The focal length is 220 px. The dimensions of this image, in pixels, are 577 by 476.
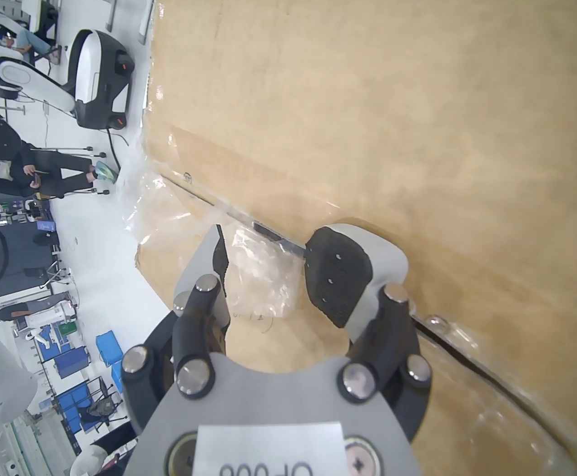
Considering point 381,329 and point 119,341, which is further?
point 119,341

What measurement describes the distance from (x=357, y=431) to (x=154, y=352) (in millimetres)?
59

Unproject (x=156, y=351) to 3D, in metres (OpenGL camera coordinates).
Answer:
(-0.040, -0.034, -0.064)

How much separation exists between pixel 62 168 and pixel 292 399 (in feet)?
8.286

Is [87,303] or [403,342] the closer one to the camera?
[403,342]

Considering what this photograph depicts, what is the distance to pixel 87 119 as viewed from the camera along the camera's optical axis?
54.71 inches

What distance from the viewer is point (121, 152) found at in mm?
1743

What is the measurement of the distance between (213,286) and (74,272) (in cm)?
472.9

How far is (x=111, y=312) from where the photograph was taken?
8.847 ft

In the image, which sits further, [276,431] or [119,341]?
[119,341]

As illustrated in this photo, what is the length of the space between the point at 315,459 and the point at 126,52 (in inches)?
89.50

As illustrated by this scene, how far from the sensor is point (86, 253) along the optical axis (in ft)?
8.955

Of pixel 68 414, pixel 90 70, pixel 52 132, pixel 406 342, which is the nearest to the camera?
pixel 406 342

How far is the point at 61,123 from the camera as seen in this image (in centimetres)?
240.7

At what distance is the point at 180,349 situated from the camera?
0.062m

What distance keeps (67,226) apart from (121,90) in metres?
2.732

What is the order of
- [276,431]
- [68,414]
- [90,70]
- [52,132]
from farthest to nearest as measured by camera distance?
[68,414] > [52,132] > [90,70] > [276,431]

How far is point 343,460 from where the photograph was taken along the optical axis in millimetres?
45

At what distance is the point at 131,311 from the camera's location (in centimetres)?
230.0

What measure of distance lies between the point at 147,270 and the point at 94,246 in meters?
3.199

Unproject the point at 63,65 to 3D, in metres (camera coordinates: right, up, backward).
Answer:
(-2.704, 2.066, -2.157)

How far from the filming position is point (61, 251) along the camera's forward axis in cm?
344.6

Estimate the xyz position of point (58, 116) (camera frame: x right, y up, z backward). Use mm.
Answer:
(-2979, 1572, -2426)
